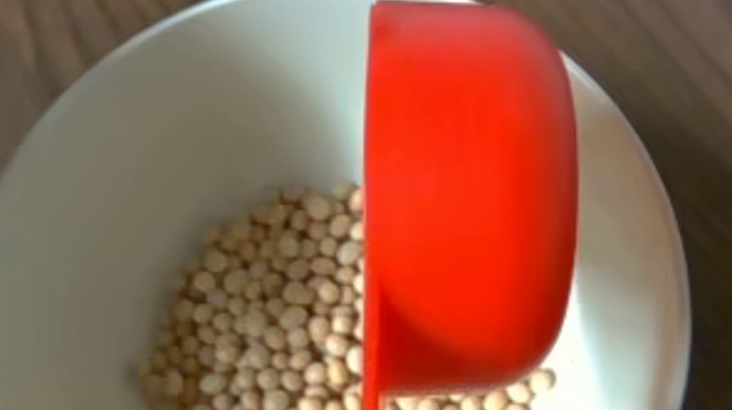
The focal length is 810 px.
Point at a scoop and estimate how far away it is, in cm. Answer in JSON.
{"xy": [471, 156], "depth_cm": 10.3}
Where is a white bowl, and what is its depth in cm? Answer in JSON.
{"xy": [213, 114], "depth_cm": 22.5}
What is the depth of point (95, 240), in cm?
21.9
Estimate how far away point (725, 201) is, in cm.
26.9
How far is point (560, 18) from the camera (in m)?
0.300
